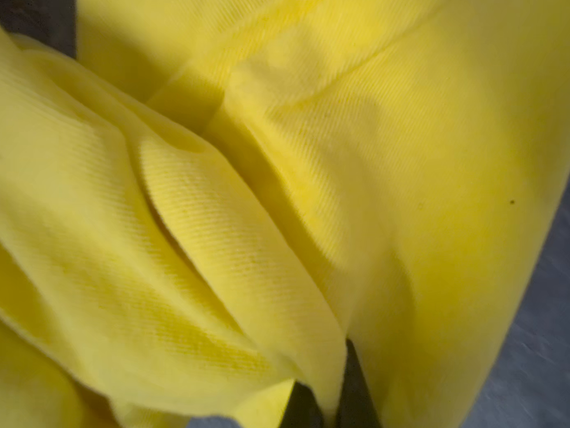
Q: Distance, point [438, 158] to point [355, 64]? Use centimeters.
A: Best guess: 4.2 centimeters.
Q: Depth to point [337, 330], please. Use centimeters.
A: It's 8.4 centimeters away.
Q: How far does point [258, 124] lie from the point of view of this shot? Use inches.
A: Somewhere near 3.5 inches.
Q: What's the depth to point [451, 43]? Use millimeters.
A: 81 millimeters, roughly.
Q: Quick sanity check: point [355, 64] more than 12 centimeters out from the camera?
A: no
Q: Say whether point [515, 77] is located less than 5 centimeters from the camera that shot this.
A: no
